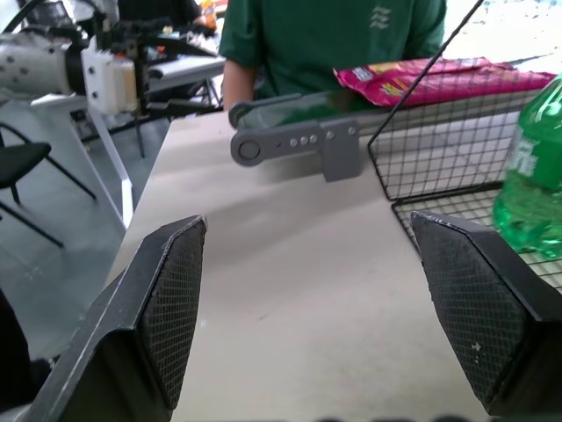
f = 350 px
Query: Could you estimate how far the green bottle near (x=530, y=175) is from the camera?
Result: 0.233 m
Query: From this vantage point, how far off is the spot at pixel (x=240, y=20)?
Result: 0.787 m
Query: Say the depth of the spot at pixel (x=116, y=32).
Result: 0.315 m
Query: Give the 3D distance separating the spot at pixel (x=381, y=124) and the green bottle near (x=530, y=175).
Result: 0.169 m
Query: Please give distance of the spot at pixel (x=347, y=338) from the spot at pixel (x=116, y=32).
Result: 0.325 m
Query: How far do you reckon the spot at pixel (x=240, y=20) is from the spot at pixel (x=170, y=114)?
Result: 0.487 m
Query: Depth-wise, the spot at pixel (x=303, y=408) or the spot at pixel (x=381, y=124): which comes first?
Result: the spot at pixel (x=303, y=408)
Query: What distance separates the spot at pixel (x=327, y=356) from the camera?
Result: 0.222 m
